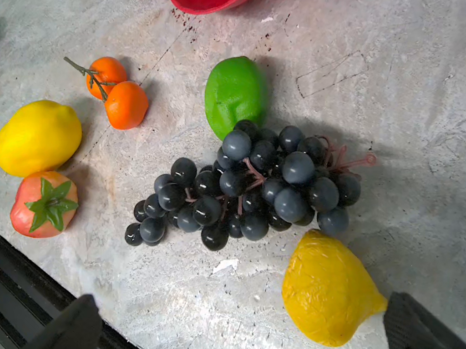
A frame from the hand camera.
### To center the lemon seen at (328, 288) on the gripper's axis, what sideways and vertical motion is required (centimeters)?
Aligning the claw with the lemon seen at (328, 288) in the end effector's frame takes 4.6 centimeters right and 4.9 centimeters down.

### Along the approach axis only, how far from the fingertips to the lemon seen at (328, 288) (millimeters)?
About 46 millimeters along the axis.

